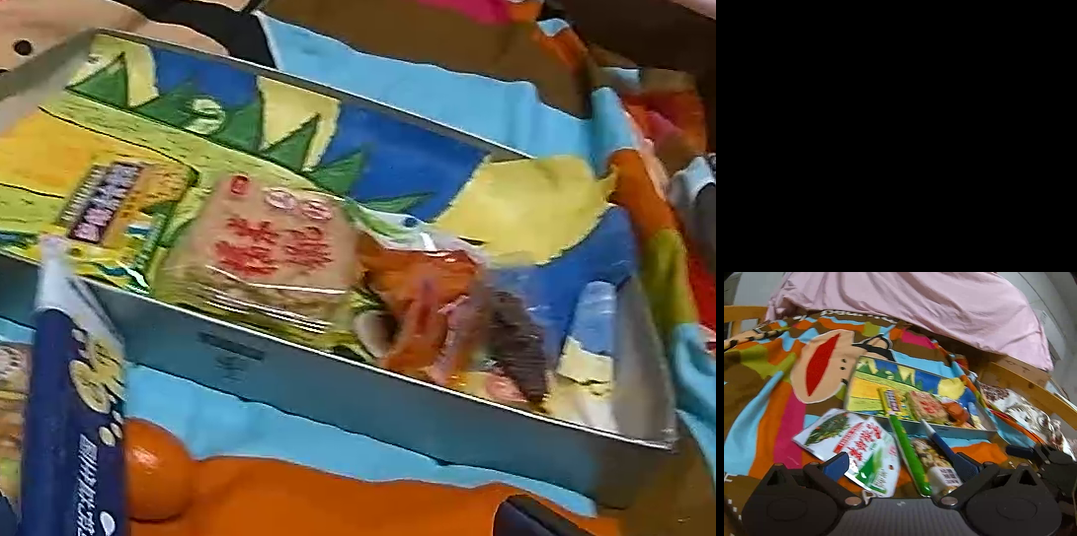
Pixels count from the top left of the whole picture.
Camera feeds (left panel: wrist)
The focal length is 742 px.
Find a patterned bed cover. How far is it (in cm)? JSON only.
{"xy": [346, 532], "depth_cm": 21.3}
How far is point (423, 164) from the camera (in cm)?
44.6
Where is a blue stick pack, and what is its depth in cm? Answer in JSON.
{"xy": [74, 484], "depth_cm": 17.0}
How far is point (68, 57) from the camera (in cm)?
44.6
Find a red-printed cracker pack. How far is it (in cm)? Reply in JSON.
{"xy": [270, 261], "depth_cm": 30.9}
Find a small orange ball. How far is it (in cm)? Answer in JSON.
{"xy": [158, 468], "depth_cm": 21.3}
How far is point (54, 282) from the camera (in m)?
0.218
